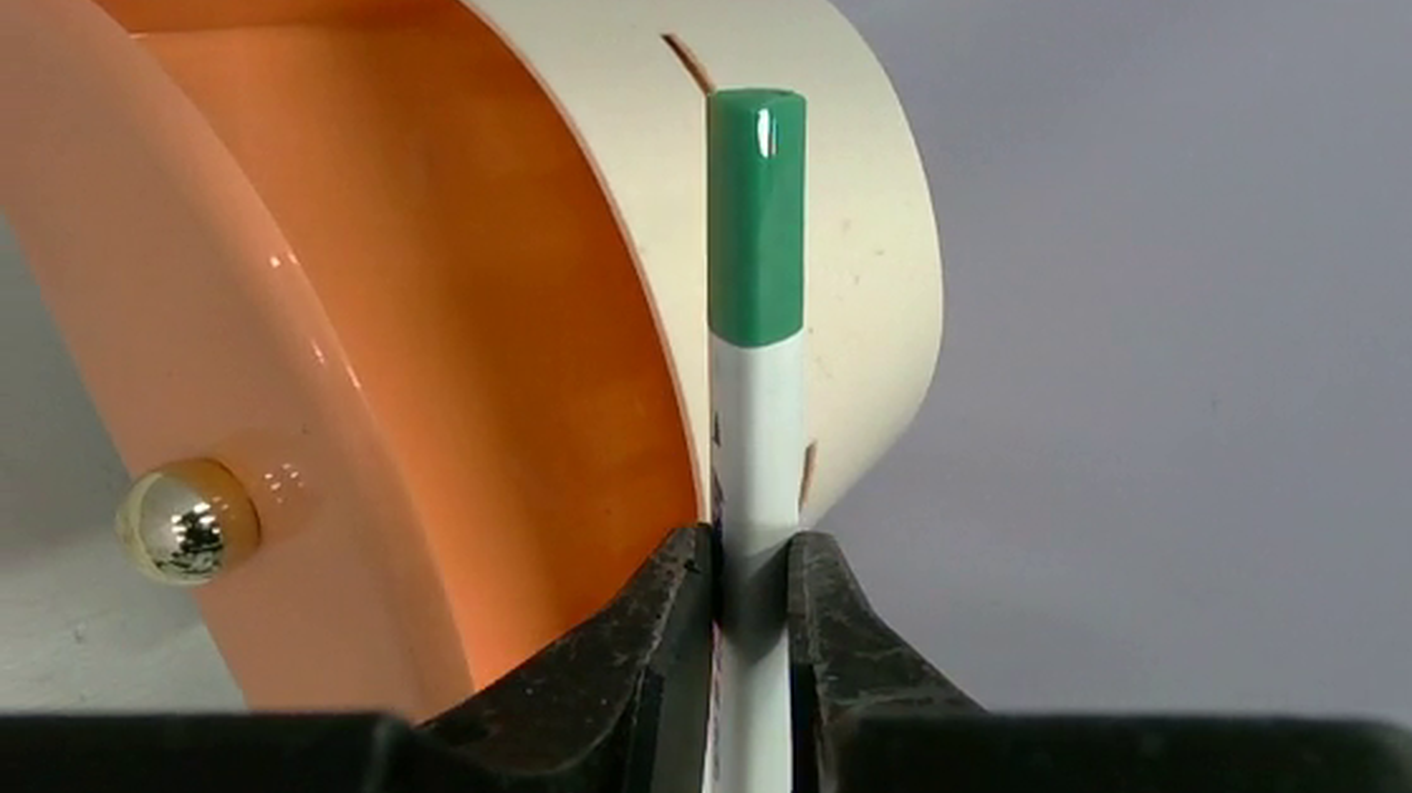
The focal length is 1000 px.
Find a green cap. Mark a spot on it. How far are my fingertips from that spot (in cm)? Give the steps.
Where the fingertips would meet: at (753, 548), depth: about 14.9 cm
Green cap: at (753, 125), depth: about 11.7 cm
Forward = object depth - fingertip depth = 11.7 - 14.9 = -3.2 cm
Right of the fingertips: about 0.1 cm
Down from the fingertips: about -5.3 cm
Straight-line distance = sqrt(forward^2 + right^2 + down^2) = sqrt((-3.2)^2 + 0.1^2 + (-5.3)^2) = 6.2 cm
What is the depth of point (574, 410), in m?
0.279
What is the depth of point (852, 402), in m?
0.302
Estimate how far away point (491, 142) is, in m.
0.257
